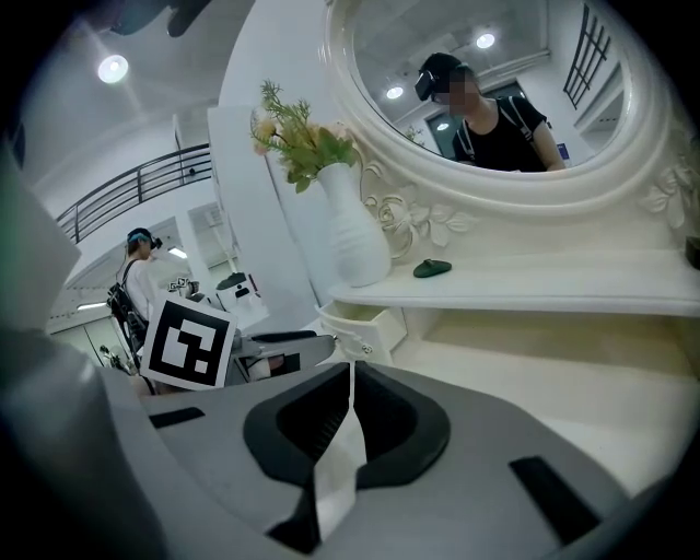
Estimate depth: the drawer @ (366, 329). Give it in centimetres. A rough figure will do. 20 cm
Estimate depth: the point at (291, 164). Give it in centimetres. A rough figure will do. 23 cm
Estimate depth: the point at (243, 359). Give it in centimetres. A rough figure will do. 11 cm
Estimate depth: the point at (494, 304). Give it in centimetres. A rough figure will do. 12 cm
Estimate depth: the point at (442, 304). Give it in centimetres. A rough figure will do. 15 cm
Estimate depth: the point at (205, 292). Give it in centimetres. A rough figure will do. 201 cm
